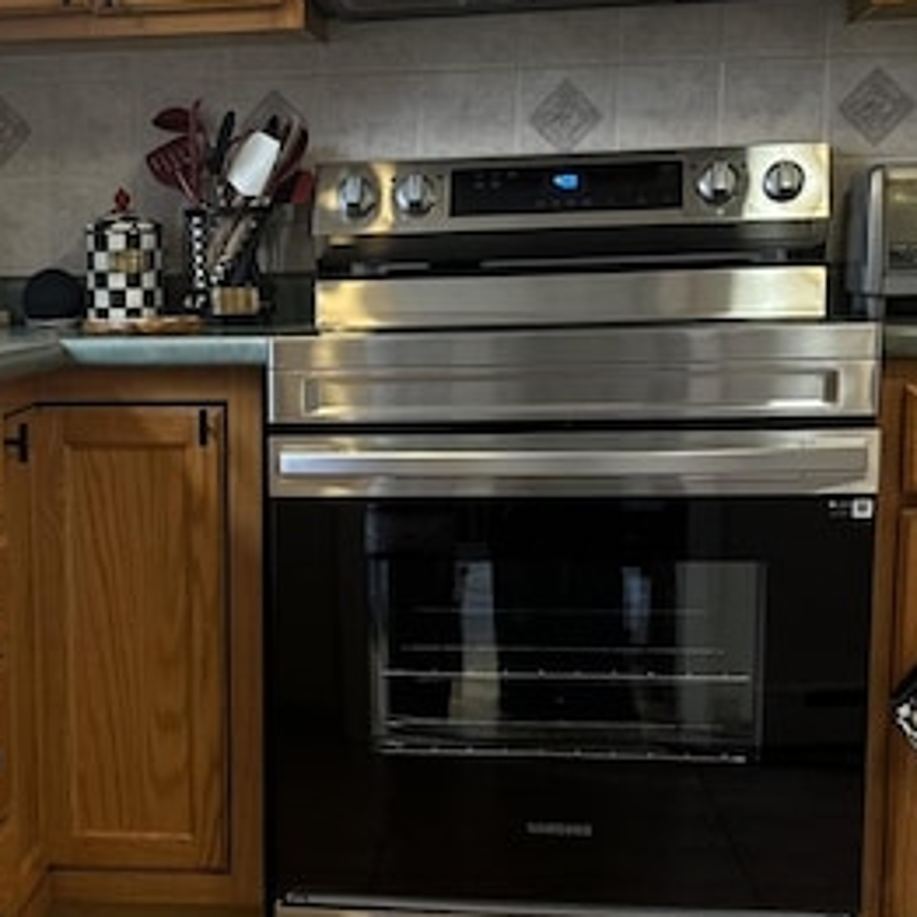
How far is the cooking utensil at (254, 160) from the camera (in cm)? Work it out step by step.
Opposite edges: (268, 127), (237, 205)
True span ≈ 13.0 cm
Apparent span = √((268 − 237)² + (205 − 127)²) = 84 px
Focal length ≈ 2100 px
Depth = focal length × true span ÷ apparent span = 2100 × 13.0 ÷ 84 = 325.0 cm
